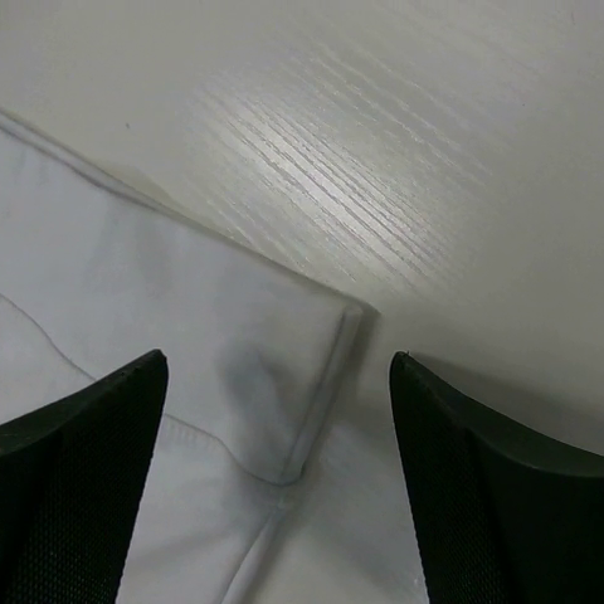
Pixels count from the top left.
what sideways move puts the gripper in line with the fabric at column 35, row 276? Give it in inches. Round it. Return JSON. Count right as positive.
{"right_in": -4}

Robot, how far forward along the tool axis is the fabric at column 35, row 276 from your fingertips? Give it in inches. Round it. Return JSON.
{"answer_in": 2}

